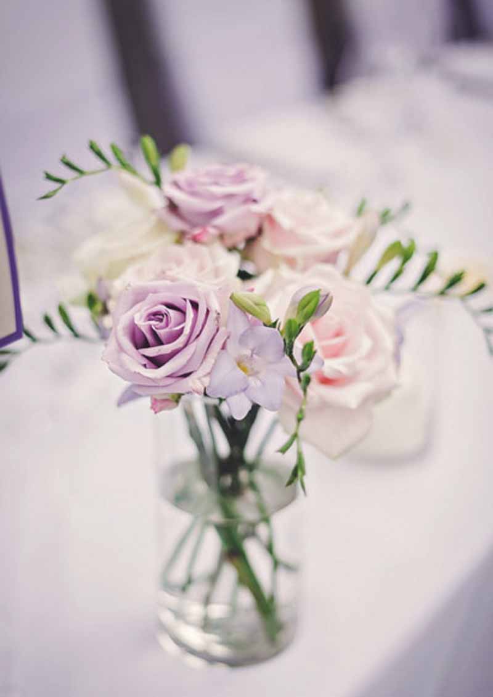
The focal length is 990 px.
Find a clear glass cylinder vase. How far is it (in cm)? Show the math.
Location: (225, 535)
Edge pixels: (213, 403), (236, 664)
Apparent size = sqrt((236 - 213)^2 + (664 - 403)^2) = 262 px
True size: about 14.0 cm
Distance = focal length * true size / apparent size = 990 * 14.0 / 262 = 52.9 cm
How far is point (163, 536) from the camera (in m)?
0.550
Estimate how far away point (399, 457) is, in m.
0.649
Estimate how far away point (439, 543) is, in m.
0.586
